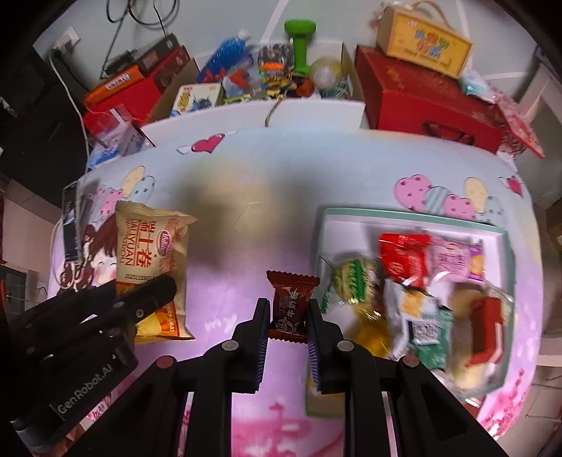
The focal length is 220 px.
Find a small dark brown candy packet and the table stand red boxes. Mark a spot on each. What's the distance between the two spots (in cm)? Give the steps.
Small dark brown candy packet: pixel (290, 303), depth ≈ 11.3 cm
Table stand red boxes: pixel (420, 98), depth ≈ 25.1 cm
Difference across the image ≈ 37.1 cm
Depth difference = 25.1 − 11.3 = 13.8 cm
Straight-line distance = √(difference across the image² + depth difference²) = √(37.1² + 13.8²) = 39.6 cm
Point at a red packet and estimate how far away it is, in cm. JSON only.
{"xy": [404, 259], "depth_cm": 18.4}
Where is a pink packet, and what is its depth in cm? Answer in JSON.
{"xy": [456, 262], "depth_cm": 18.4}
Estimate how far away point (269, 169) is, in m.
0.281
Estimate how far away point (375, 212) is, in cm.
22.6
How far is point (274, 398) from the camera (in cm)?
20.2
